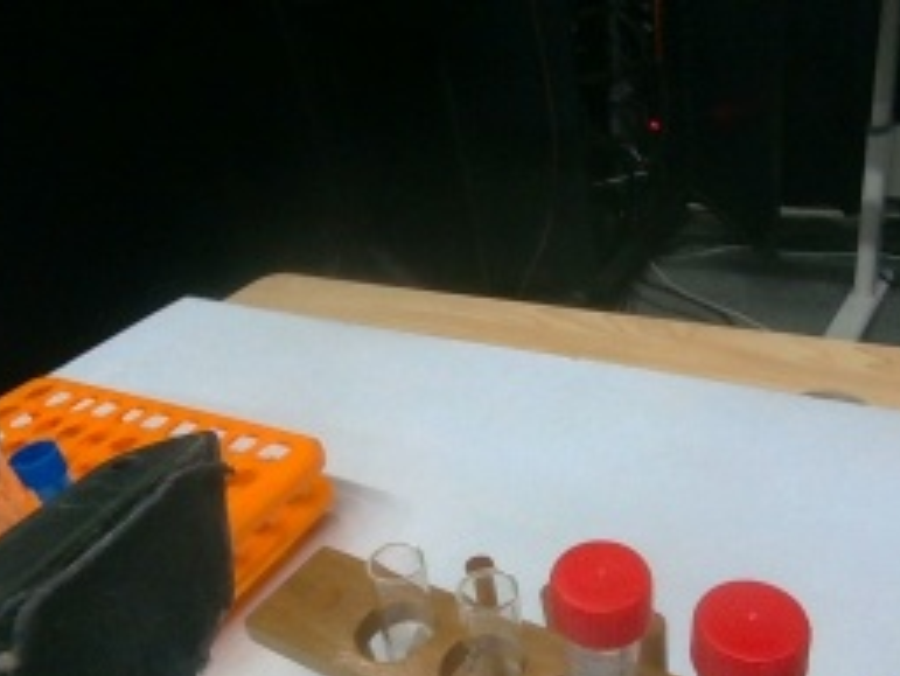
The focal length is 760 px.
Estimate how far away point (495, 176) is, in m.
1.629
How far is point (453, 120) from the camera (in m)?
1.585
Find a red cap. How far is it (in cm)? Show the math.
Pixel: (751, 625)
Endpoints: (695, 637), (807, 647)
Apparent size = sqrt((807 - 695)**2 + (647 - 637)**2) = 112 px
Real size ~ 1.9 cm
Distance = focal length * real size / apparent size = 760 * 1.9 / 112 = 12.9 cm
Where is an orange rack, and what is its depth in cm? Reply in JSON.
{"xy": [103, 422], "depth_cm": 41.6}
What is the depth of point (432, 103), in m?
1.580
